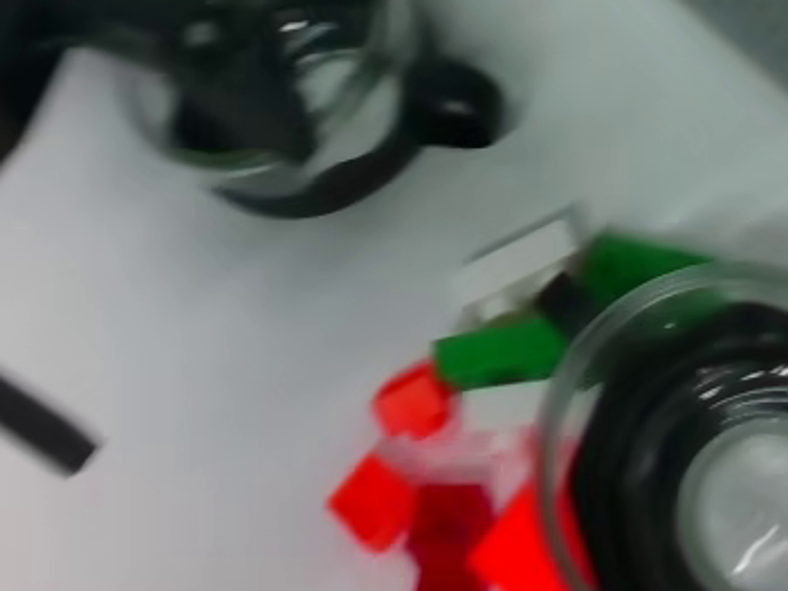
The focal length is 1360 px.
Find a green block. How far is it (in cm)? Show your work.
Pixel: (524, 349)
Opposite edges: (494, 327), (505, 382)
Span in pixels = sqrt((505 - 494)**2 + (382 - 327)**2) = 56 px
Physical span ~ 1.3 cm
Distance from the camera = focal length * physical span / span in pixels = 1360 * 1.3 / 56 = 31.6 cm
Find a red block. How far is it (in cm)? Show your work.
Pixel: (376, 499)
Opposite edges: (350, 476), (403, 529)
Span in pixels = sqrt((403 - 350)**2 + (529 - 476)**2) = 75 px
Physical span ~ 1.7 cm
Distance from the camera = focal length * physical span / span in pixels = 1360 * 1.7 / 75 = 30.8 cm
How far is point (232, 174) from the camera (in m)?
0.326
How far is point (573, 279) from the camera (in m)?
0.313
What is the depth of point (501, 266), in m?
0.319
